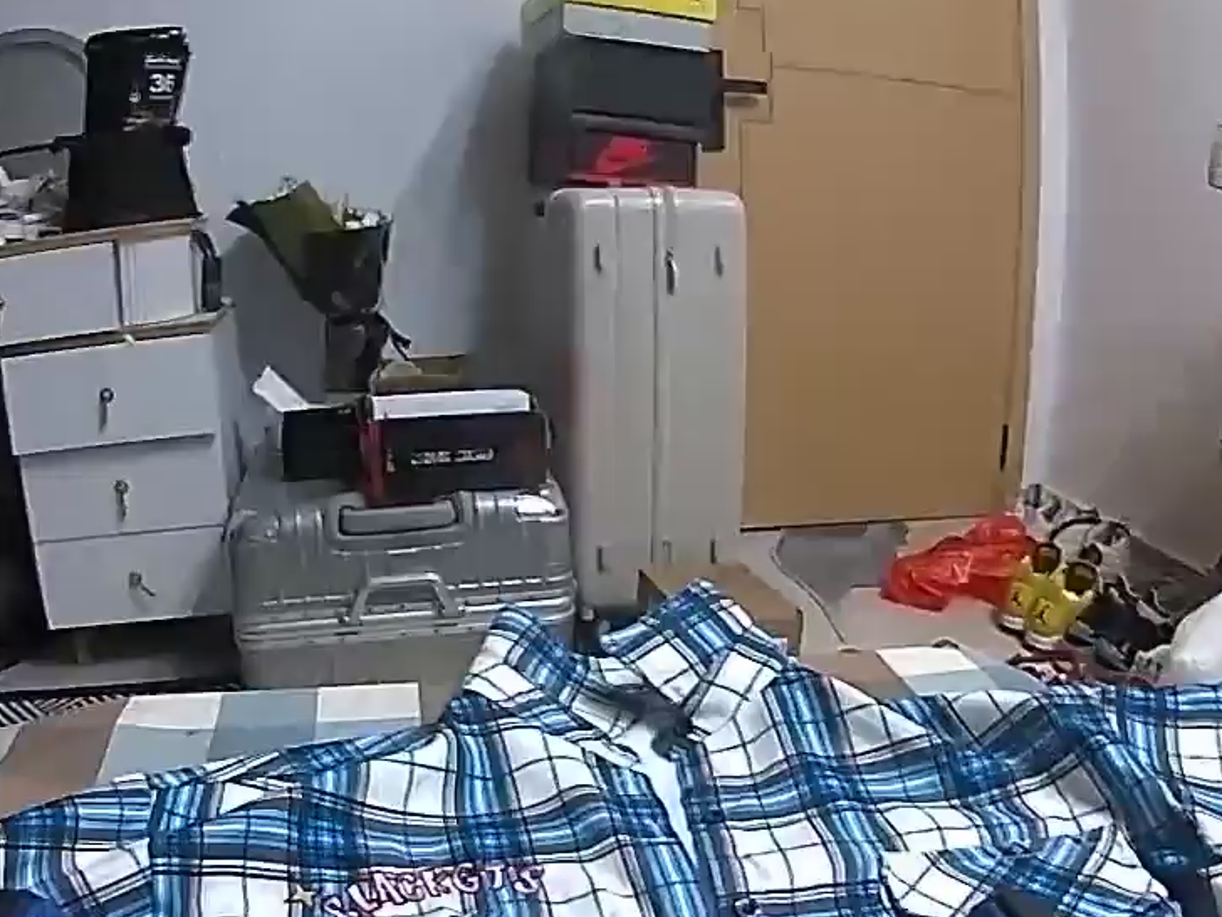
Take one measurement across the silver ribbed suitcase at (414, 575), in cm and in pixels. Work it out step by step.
True size ≈ 45.1 cm
Edges: (232, 575), (573, 575)
Apparent size = 573 - 232 = 341 px
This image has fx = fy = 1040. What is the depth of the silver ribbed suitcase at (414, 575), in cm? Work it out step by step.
Depth = focal length * true size / apparent size = 1040 * 45.1 / 341 = 137.5 cm
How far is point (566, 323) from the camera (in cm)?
149.5
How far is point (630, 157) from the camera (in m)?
1.484
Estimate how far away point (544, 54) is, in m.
1.525
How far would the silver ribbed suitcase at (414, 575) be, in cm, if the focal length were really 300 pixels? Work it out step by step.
Depth = focal length * true size / apparent size = 300 * 45.1 / 341 = 39.7 cm
